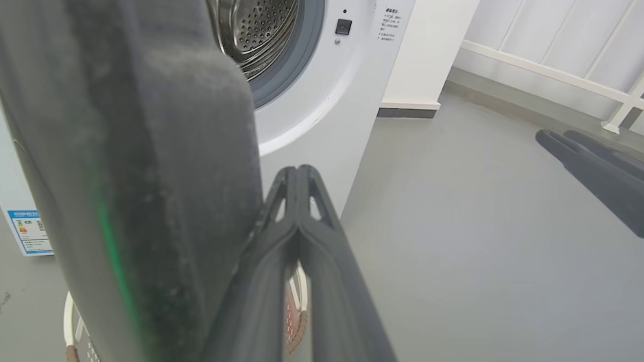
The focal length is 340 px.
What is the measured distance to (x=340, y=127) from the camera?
58.7 cm

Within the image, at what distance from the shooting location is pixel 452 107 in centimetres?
156.5

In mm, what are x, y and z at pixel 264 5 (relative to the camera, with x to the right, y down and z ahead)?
(-140, -424, 775)

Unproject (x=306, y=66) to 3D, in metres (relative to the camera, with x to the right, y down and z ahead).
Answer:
(-0.025, -0.180, 0.513)

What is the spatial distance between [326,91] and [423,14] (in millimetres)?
787

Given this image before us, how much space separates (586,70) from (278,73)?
174.1 cm

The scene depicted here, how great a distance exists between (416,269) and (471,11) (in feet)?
3.130

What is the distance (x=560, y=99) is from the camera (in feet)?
5.564

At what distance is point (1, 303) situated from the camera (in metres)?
0.541

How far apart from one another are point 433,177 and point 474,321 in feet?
1.577

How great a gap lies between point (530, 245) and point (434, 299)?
38.2 cm

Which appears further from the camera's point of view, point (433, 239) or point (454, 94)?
point (454, 94)

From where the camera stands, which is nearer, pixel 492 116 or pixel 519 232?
pixel 519 232

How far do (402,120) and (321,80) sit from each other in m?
0.897

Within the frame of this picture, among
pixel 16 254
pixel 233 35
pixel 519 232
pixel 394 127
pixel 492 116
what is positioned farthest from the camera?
pixel 492 116

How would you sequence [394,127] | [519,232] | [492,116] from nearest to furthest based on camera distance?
[519,232], [394,127], [492,116]

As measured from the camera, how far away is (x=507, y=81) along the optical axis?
178.7 centimetres

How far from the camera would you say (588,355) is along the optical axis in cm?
69.7

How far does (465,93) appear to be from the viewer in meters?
1.710

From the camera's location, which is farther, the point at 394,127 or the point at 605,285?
the point at 394,127

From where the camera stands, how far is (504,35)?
1.675 metres

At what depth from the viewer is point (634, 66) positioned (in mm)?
1459

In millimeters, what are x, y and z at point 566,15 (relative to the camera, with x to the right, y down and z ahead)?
(1134, -767, 1488)
